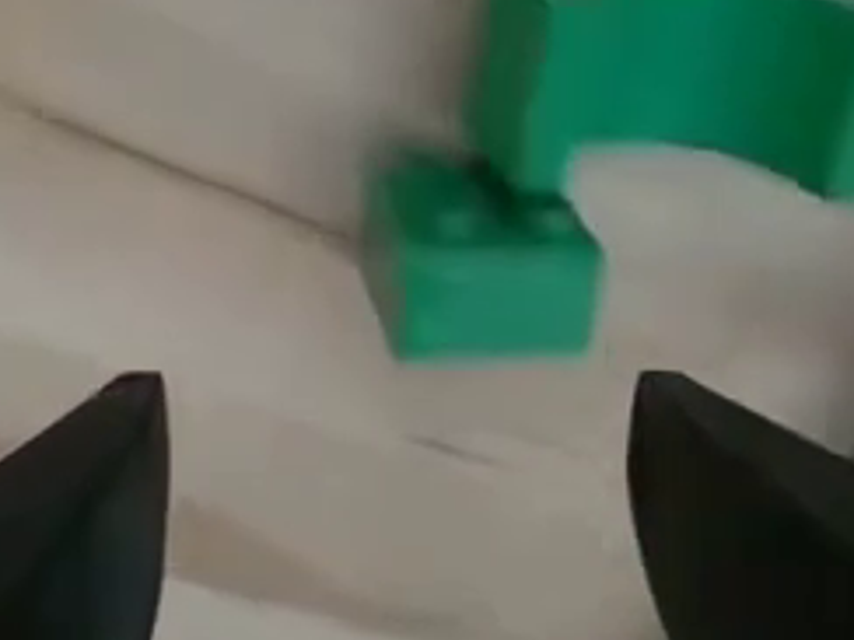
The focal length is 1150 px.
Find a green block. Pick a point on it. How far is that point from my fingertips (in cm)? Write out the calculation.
Where the fingertips would meet: pixel (430, 432), depth ≈ 10.9 cm
Green block: pixel (481, 257), depth ≈ 18.2 cm
Forward = object depth - fingertip depth = 18.2 - 10.9 = 7.3 cm
Right of the fingertips ≈ 1.5 cm
Down from the fingertips ≈ -1.6 cm
Distance = sqrt(forward^2 + right^2 + down^2) = sqrt(7.3^2 + 1.5^2 + (-1.6)^2) = 7.6 cm
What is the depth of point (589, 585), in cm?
26.0
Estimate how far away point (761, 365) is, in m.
0.238
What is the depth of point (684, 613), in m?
0.094
